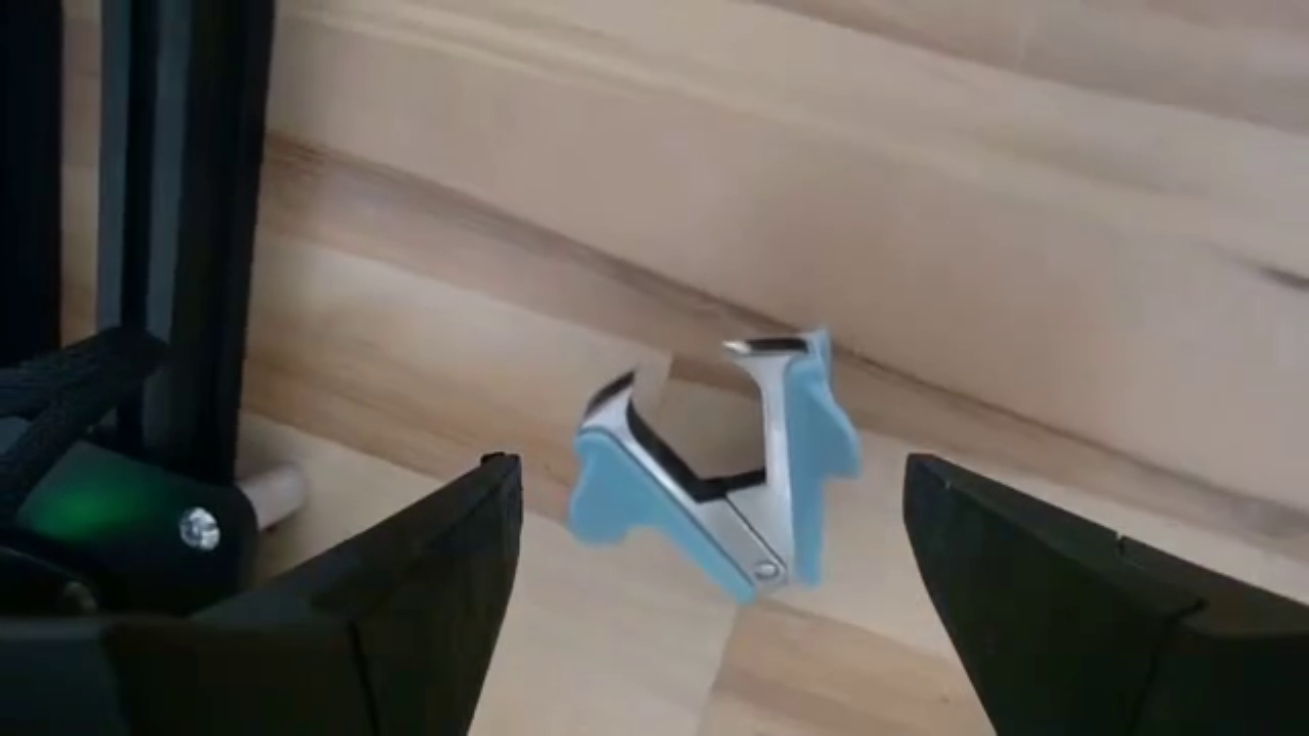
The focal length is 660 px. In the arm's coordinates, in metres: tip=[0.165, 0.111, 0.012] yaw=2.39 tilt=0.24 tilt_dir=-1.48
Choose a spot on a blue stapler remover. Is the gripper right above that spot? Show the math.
Blue stapler remover: pixel (718, 487)
Going straight down, the gripper lands at: (734, 439)
Offset right in the picture ~ -0.002 m
Offset up in the picture ~ -0.005 m
Picture right, in the arm's axes = (cos(yaw), sin(yaw)) = (cos(2.39), sin(2.39)) = (-0.731, 0.683)
Picture up, in the arm's axes = (-sin(yaw), cos(yaw)) = (-0.683, -0.731)
Move = offset right * picture right + offset up * picture up = -0.002 * (-0.731, 0.683) + (-0.005) * (-0.683, -0.731) = (0.005, 0.002) m
Target = tip + move = (0.165, 0.111) + (0.005, 0.002) = (0.170, 0.113) m
Distance to move = sqrt(0.005**2 + 0.002**2) = 0.005 m
Lined up (within 0.02 m)? 0.005 < 0.02, so yes
